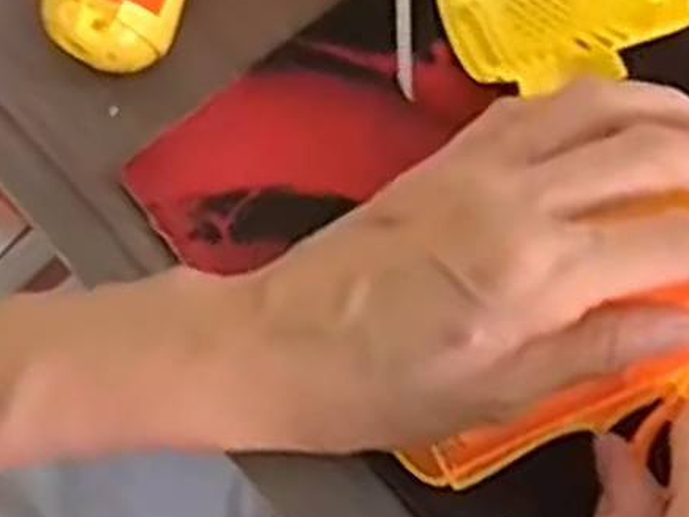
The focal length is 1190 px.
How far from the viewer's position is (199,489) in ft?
1.561

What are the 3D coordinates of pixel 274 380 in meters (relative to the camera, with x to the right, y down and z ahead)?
(-0.018, 0.031, 0.305)

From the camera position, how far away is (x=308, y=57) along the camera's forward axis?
379 millimetres

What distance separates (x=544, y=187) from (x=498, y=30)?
92mm

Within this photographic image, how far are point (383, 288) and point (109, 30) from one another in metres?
0.118

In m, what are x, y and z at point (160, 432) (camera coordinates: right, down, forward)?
(-0.048, 0.045, 0.310)

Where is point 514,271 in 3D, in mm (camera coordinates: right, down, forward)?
(40, 3, 293)

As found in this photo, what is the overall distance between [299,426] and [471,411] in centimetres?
4.5

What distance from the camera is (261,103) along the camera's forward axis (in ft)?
1.223

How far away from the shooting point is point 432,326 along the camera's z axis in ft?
0.980

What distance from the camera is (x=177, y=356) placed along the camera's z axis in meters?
0.302

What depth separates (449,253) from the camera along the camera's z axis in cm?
30.2

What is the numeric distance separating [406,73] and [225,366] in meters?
0.120

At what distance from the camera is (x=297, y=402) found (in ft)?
1.012

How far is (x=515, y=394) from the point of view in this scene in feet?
1.046

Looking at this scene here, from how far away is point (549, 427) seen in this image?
332mm
